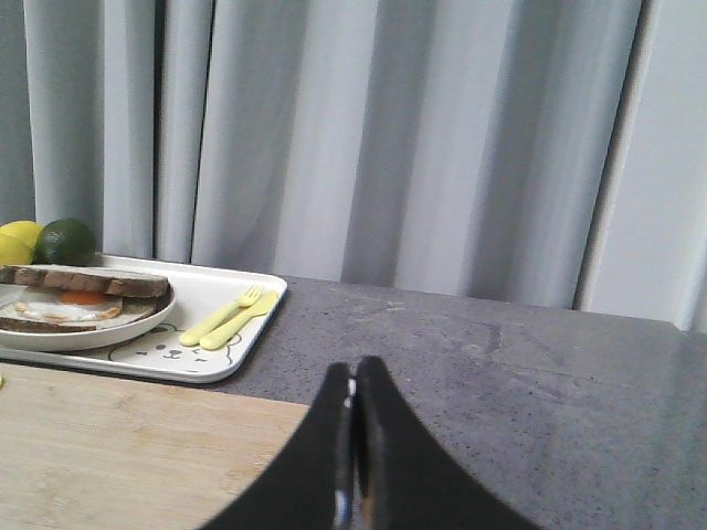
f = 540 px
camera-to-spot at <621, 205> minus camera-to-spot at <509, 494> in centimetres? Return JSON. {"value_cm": 31.1}
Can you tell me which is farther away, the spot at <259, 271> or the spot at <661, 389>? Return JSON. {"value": "spot at <259, 271>"}
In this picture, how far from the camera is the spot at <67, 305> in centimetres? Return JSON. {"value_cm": 54.3}
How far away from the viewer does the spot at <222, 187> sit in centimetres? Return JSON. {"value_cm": 76.4}
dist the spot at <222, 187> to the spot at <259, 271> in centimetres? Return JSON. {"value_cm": 14.3}
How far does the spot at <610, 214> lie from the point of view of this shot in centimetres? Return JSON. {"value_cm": 70.8}
